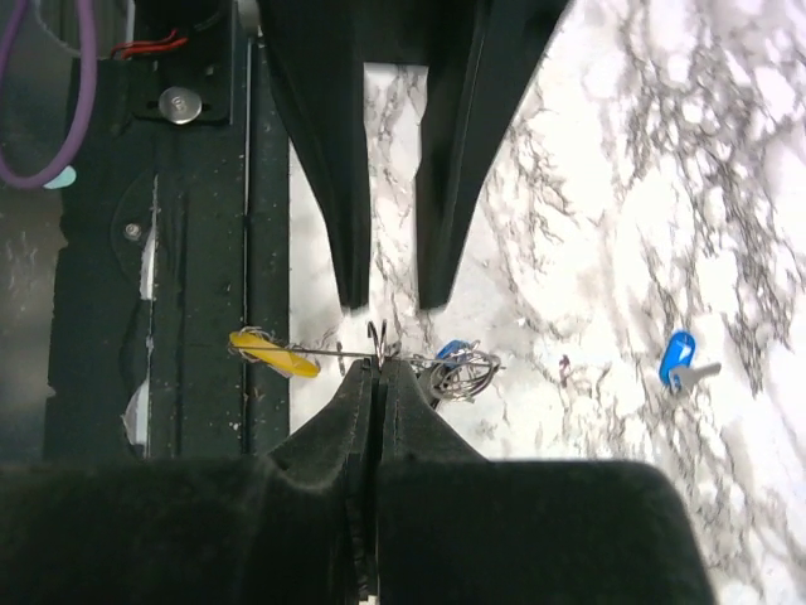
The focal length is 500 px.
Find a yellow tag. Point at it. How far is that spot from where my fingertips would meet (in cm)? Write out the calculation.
Where the fingertips would meet: pixel (387, 371), depth ≈ 14.9 cm
Yellow tag: pixel (249, 343), depth ≈ 34.8 cm
Forward = object depth - fingertip depth = 34.8 - 14.9 = 19.9 cm
Right of the fingertips ≈ -10.5 cm
Down from the fingertips ≈ 0.7 cm
Straight-line distance = √(forward² + right² + down²) = √(19.9² + (-10.5)² + 0.7²) = 22.5 cm
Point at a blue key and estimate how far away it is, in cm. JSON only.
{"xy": [681, 345], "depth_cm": 40.1}
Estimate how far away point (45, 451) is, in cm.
31.4
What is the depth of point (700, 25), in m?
0.47
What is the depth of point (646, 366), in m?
0.39
